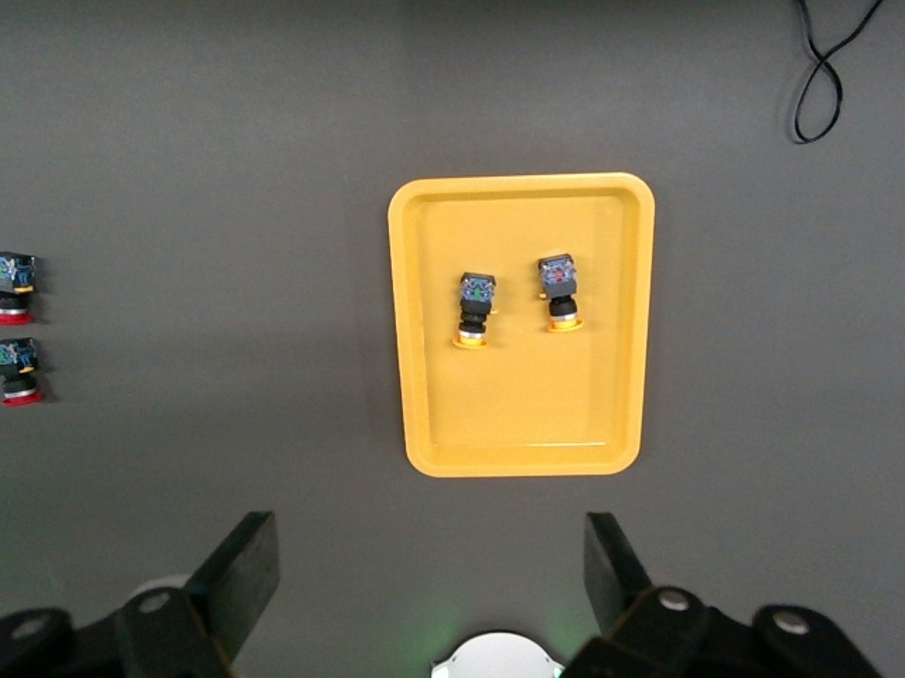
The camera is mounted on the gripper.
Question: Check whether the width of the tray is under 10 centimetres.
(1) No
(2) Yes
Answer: (1)

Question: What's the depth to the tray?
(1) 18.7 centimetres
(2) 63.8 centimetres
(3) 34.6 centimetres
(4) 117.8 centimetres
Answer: (2)

